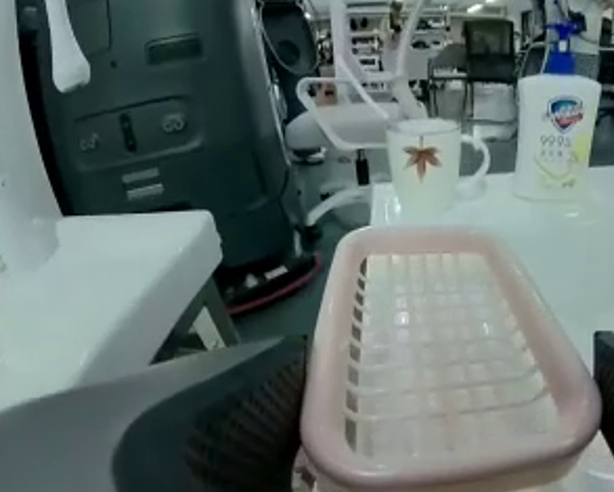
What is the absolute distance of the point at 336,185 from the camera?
1401 millimetres

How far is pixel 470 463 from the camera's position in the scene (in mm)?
68

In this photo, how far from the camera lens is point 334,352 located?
106mm

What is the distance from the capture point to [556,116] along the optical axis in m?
0.228

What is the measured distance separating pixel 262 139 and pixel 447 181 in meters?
0.669

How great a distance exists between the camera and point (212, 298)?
382 millimetres

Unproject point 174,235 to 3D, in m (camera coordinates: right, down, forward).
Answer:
(-0.130, -0.008, 0.332)

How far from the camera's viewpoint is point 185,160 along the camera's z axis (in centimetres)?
77.7

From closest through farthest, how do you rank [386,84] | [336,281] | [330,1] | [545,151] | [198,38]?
[336,281] < [545,151] < [198,38] < [386,84] < [330,1]

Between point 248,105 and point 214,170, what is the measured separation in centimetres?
18.1

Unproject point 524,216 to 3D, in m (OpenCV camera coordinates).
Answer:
(0.215, -0.025, 0.266)

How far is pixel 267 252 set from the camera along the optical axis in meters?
0.925

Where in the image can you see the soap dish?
(447, 342)

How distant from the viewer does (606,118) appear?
6.795 feet

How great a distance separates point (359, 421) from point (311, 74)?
193.0 cm

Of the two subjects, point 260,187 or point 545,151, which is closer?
point 545,151

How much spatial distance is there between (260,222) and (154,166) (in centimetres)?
29.4

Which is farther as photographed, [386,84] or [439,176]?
[386,84]
